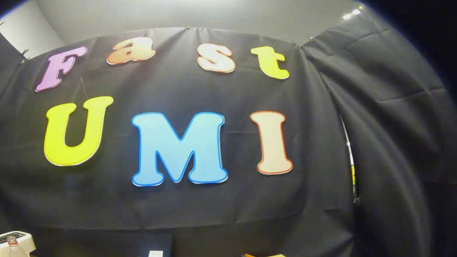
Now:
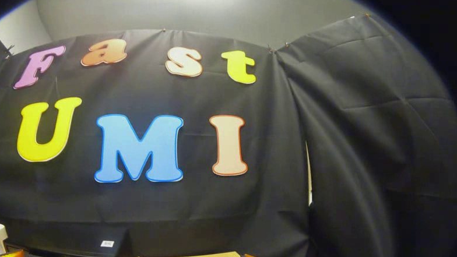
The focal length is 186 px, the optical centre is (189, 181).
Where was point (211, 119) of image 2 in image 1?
[252, 116]
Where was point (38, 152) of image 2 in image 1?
[68, 156]
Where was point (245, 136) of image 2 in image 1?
[287, 132]
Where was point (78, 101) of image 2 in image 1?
[110, 100]
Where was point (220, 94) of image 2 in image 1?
[256, 90]
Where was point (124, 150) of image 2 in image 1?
[164, 150]
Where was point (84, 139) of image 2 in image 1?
[118, 140]
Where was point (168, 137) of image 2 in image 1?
[210, 135]
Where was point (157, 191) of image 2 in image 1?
[201, 193]
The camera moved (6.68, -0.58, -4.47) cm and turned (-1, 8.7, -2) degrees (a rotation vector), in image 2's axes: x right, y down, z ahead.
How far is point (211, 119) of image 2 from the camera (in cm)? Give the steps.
Same point in image 1: (252, 116)
Lens distortion: too large to triangulate
Depth ~ 75.6 cm
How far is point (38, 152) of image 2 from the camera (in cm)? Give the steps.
Same point in image 1: (68, 156)
Lens distortion: too large to triangulate
Depth ~ 59.8 cm
